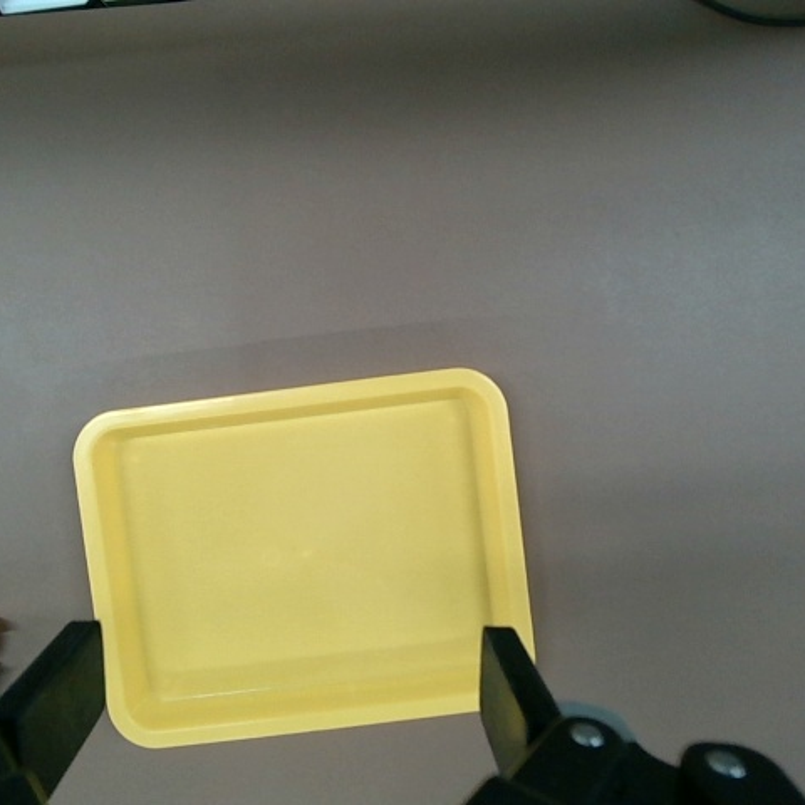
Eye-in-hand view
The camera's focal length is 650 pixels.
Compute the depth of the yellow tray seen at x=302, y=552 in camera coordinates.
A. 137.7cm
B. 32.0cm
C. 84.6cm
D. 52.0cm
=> D
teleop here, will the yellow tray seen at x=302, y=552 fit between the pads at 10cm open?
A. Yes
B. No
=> B
